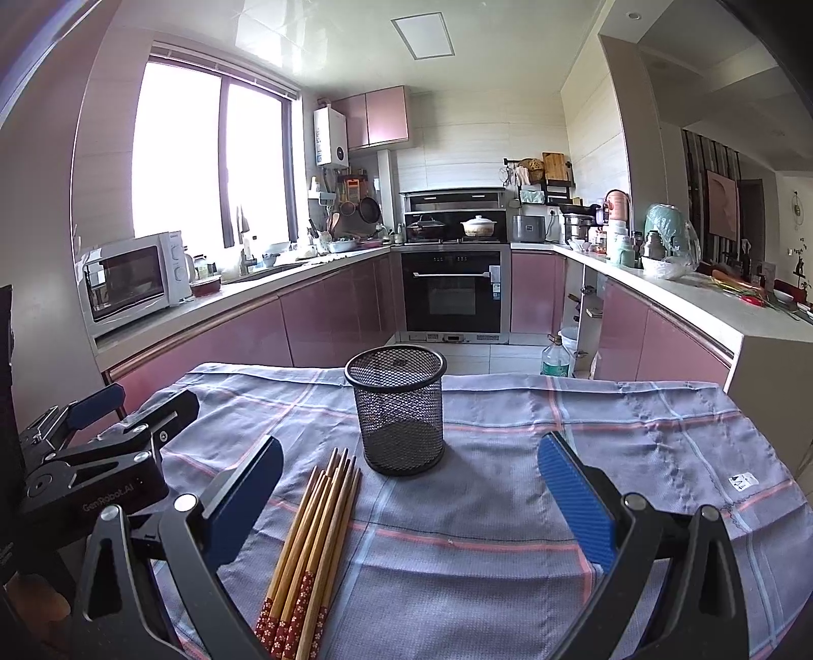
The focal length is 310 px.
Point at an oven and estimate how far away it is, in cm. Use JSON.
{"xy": [456, 287], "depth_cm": 238.0}
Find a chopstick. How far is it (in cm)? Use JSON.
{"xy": [329, 564], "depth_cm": 18.5}
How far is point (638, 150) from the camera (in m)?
1.068
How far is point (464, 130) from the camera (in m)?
2.314
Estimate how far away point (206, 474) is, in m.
0.266
